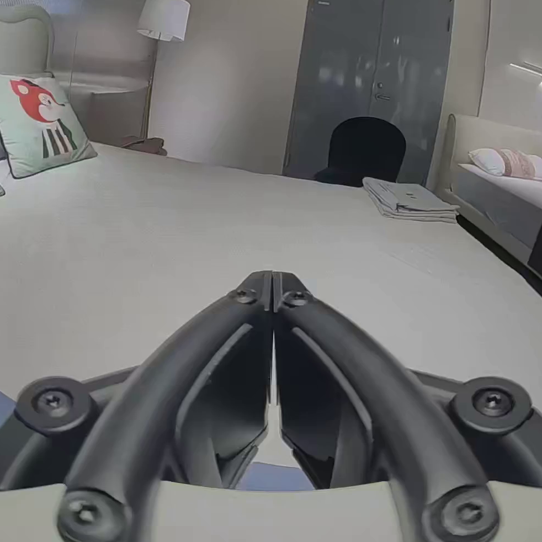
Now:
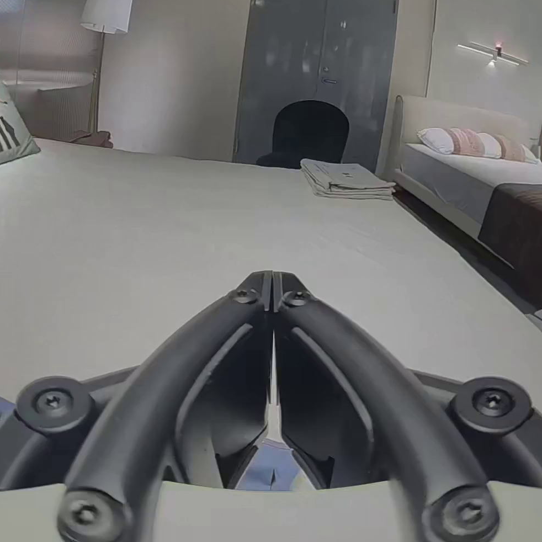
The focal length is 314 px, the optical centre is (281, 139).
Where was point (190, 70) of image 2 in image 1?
[244, 82]
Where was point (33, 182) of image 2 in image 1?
[93, 189]
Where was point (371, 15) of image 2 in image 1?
[426, 32]
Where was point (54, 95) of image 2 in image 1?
[107, 99]
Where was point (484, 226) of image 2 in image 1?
[534, 252]
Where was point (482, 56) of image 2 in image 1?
[534, 75]
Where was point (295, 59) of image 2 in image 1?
[349, 74]
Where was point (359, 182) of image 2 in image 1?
[424, 204]
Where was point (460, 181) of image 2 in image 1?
[511, 205]
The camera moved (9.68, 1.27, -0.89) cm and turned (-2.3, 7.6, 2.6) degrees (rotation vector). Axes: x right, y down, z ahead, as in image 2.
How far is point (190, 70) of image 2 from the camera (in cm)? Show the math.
In image 1: (244, 82)
Lens distortion: small
With the camera's turn undone = (244, 82) rotated by (2.3, -7.6, -2.6) degrees = (197, 70)
Shift in x = 197 − 190 = 7 px, too small to triangulate
Depth by eye ≈ 276.0 cm
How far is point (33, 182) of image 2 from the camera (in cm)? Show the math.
In image 1: (93, 189)
Lens distortion: too large to triangulate
Depth by eye ≈ 75.9 cm
